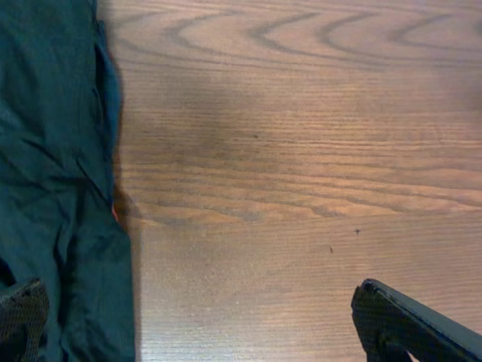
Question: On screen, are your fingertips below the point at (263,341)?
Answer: no

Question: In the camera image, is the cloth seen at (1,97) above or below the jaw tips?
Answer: above

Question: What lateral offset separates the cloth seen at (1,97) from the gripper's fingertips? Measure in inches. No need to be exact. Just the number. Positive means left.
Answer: +7

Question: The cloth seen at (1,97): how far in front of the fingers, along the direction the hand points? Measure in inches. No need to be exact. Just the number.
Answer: 9

